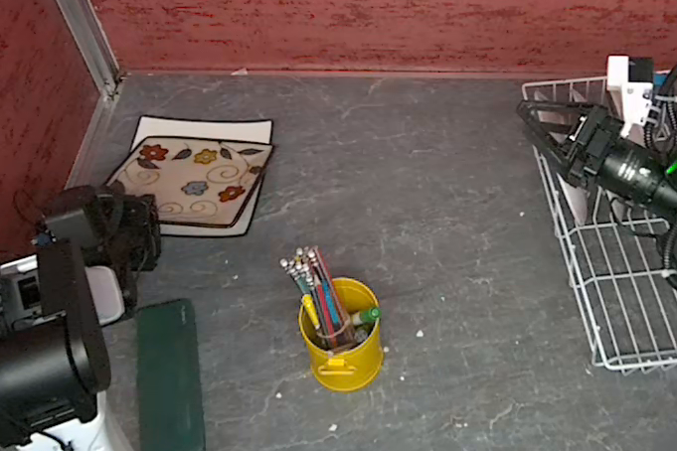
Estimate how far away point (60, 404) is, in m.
0.52
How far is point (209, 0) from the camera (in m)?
1.17
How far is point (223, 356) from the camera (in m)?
0.92
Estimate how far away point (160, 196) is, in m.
1.03
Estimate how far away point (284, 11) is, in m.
1.18
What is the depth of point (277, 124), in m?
1.17
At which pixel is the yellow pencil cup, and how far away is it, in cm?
(351, 368), 82.7 cm
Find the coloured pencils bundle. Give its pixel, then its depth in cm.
(333, 323), 84.2 cm
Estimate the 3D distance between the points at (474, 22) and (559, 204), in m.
0.39
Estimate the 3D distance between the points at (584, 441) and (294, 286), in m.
0.39
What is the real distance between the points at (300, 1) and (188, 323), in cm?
52.9
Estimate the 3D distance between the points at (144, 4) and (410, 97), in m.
0.46
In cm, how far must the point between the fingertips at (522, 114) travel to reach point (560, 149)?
8.9
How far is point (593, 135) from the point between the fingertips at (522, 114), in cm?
9.9
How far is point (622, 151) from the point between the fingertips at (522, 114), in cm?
11.6
